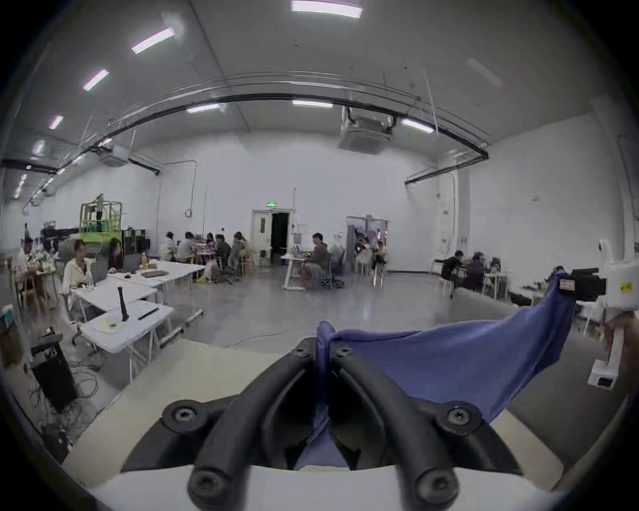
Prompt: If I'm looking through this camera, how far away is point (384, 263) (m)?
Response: 6.66

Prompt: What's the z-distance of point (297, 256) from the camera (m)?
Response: 4.25

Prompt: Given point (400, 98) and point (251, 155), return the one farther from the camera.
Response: point (251, 155)

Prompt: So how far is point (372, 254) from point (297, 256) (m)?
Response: 3.40

